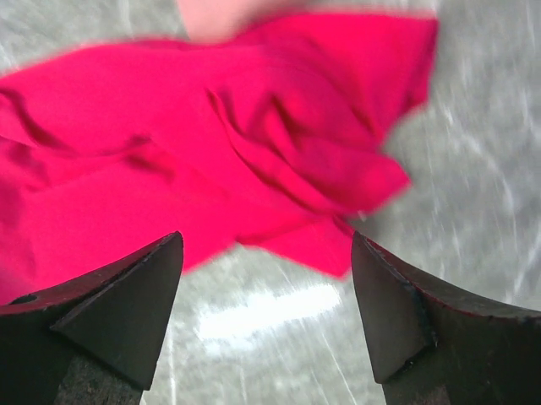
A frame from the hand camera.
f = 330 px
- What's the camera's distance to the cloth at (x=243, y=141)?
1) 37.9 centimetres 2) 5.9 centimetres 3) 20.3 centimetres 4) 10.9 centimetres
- 3)
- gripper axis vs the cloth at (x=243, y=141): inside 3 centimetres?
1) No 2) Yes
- 2)
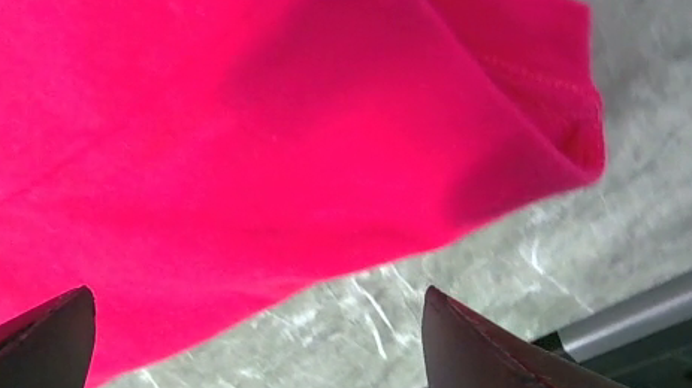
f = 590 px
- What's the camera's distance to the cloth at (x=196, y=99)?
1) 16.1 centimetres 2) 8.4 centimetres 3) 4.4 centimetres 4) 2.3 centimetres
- 1)
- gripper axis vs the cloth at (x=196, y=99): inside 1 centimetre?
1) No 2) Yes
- 1)
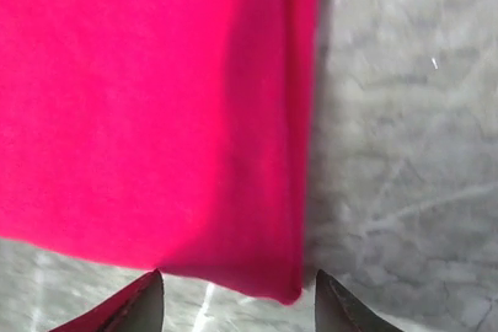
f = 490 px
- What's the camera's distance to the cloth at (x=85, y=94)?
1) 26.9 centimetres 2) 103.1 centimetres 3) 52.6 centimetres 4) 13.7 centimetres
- 4)
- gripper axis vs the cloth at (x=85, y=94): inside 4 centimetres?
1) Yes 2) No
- 2)
